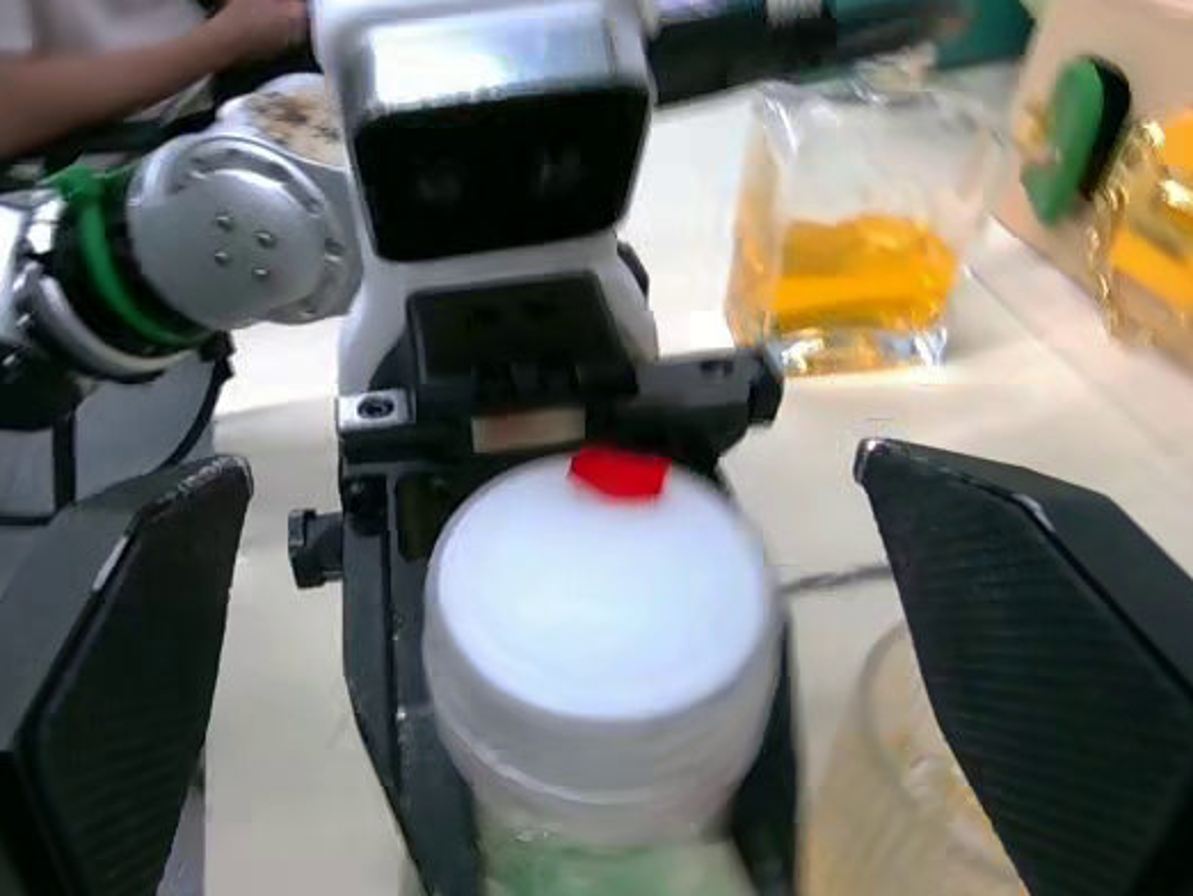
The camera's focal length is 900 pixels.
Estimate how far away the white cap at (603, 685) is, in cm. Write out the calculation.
Real span ≈ 4.1 cm
Endpoints: (603, 451), (603, 842)
Span in the image = 842 − 451 = 391 px
Distance from the camera = focal length × real span / span in the image = 900 × 4.1 / 391 = 9.4 cm
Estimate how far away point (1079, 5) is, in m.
0.41
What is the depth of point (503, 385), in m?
0.14
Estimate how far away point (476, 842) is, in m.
0.10
